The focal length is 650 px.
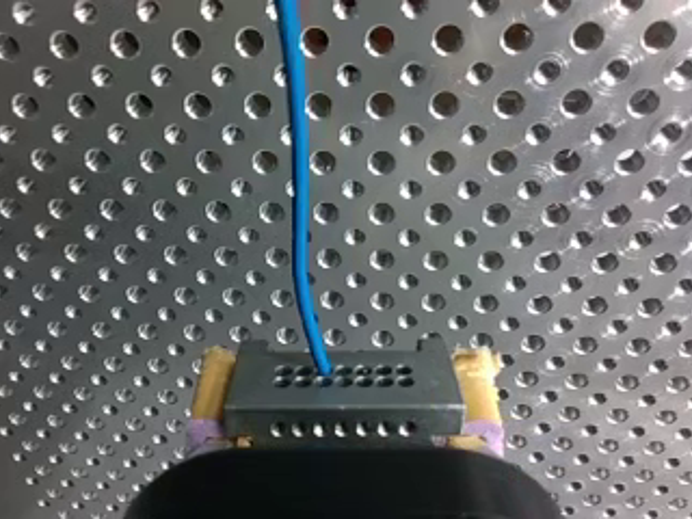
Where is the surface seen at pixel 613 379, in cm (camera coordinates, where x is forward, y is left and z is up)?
(26.9, -11.0, -4.9)

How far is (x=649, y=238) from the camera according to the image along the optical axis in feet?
0.757

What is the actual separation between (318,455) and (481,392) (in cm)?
5.0

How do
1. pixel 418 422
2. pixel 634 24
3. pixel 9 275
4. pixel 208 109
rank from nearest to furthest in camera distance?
pixel 418 422, pixel 634 24, pixel 208 109, pixel 9 275

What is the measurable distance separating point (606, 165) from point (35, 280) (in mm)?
221

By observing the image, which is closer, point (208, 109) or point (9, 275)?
point (208, 109)

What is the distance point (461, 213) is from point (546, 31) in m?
0.065

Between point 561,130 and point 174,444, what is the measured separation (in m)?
0.230

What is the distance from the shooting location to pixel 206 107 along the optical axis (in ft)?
0.722

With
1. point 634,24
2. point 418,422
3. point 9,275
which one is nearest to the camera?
point 418,422

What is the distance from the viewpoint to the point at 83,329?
27.9 centimetres

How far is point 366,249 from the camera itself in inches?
9.54

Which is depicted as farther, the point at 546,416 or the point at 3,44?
the point at 546,416

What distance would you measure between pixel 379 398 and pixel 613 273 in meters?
0.159

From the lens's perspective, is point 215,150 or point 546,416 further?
point 546,416

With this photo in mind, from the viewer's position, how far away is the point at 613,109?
205 mm

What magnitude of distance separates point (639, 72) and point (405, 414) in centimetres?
14.3

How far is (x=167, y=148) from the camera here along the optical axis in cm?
22.5

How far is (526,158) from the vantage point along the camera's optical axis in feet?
0.710

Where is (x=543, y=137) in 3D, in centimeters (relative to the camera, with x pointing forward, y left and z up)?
(21.3, -6.4, 3.9)

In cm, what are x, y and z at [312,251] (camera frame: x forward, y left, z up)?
(24.5, 1.3, 0.3)

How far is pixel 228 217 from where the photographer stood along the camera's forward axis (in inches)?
9.53

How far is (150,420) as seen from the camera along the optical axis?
1.017 ft
